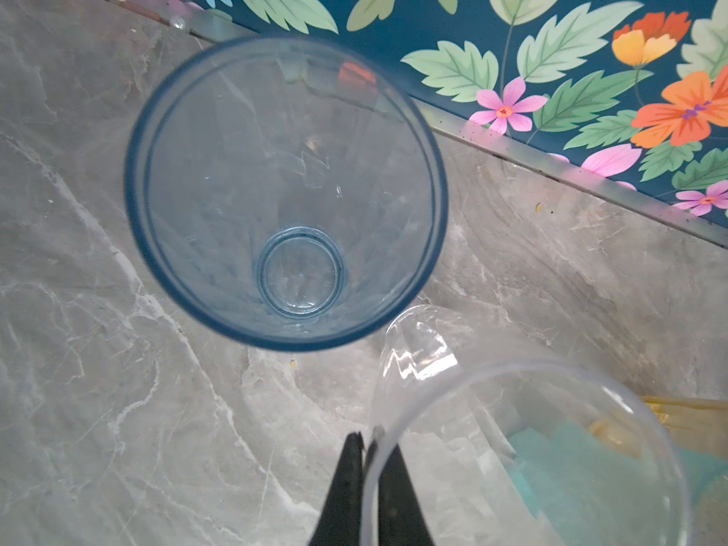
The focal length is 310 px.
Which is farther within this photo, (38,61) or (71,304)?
(38,61)

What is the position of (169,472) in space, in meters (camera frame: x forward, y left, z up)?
(0.183, 0.113, -0.109)

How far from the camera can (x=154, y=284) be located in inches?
7.84

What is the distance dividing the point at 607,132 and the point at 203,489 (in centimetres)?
39.8

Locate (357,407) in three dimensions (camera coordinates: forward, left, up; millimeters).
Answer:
(209, 4, -86)

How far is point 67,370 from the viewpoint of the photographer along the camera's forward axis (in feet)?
0.599

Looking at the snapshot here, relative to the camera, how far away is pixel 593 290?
0.265 meters

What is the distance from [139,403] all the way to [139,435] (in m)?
0.017

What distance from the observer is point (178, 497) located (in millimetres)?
182

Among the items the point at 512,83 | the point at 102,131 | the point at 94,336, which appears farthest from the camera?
the point at 512,83

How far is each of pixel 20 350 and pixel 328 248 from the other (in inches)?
7.15

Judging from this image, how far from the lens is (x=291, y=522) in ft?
0.624

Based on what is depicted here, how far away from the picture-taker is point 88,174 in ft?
0.666

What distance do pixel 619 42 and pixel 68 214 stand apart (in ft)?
1.218

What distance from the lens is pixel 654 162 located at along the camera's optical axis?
279mm

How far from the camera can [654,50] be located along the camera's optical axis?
19.8cm

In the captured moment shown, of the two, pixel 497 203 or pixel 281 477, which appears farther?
pixel 497 203

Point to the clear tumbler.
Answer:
[450,379]
